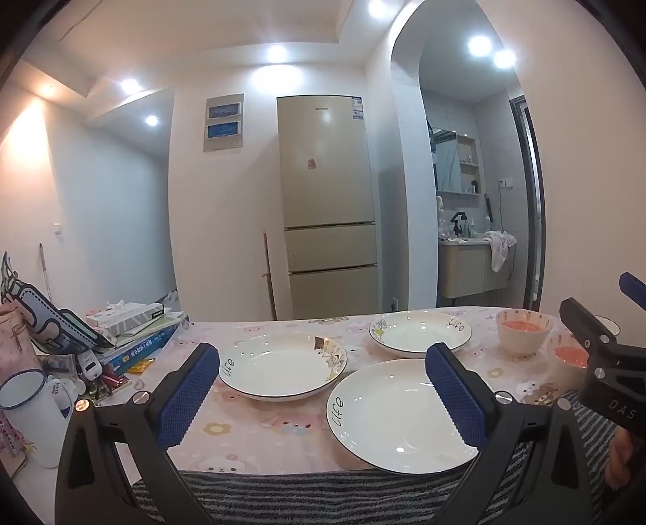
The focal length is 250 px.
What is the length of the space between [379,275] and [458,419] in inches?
77.87

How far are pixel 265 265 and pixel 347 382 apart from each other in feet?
5.17

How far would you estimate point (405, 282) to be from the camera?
1.62 m

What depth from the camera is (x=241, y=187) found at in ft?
5.61

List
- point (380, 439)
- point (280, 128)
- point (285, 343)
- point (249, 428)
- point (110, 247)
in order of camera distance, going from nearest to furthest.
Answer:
point (380, 439) → point (249, 428) → point (285, 343) → point (280, 128) → point (110, 247)

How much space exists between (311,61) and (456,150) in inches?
61.60

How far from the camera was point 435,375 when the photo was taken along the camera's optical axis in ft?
0.31

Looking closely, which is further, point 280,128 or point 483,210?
point 483,210

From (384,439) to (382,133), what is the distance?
6.316 feet

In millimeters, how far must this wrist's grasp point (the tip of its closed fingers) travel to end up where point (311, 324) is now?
471

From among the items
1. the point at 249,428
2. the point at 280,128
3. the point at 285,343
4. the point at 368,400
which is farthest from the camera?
the point at 280,128

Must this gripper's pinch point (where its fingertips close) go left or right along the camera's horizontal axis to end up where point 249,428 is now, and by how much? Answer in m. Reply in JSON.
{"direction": "left", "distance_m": 0.088}

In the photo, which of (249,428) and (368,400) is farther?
(368,400)

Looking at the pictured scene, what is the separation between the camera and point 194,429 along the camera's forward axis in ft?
0.76

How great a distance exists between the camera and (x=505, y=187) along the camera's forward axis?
5.795ft

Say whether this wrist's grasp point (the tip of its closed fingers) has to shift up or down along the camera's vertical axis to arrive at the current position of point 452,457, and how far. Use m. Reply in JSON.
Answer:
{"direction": "down", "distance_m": 0.148}

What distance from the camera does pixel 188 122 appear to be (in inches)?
60.80

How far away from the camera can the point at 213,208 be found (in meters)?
1.70

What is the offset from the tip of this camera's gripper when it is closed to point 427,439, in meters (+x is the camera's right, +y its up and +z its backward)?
(0.115, -0.148, -0.077)

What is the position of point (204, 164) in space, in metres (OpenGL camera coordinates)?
(-0.919, 0.832, -1.636)

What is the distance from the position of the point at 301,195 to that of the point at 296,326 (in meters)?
0.92

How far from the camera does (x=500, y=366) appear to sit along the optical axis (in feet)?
1.02

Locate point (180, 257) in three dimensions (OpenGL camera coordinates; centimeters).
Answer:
(-111.7, 11.8, -172.4)

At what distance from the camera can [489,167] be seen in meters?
1.91

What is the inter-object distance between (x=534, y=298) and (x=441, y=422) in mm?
2353

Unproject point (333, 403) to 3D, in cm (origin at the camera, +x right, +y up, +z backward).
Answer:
(1.3, -15.4, -26.4)

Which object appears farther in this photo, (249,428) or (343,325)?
(343,325)
